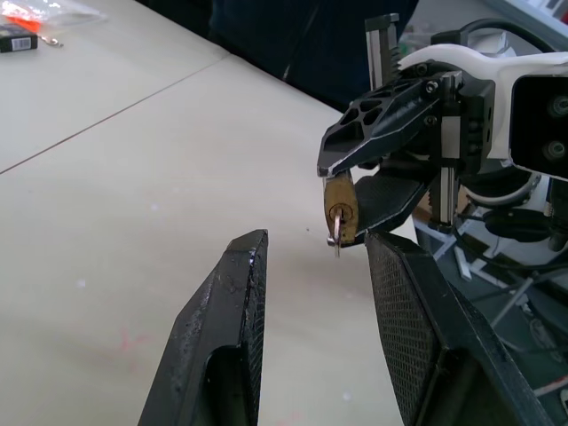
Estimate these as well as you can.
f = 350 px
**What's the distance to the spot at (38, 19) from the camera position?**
424 mm

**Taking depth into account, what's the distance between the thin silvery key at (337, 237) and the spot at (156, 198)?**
216 mm

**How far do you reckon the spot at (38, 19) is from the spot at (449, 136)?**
503 mm

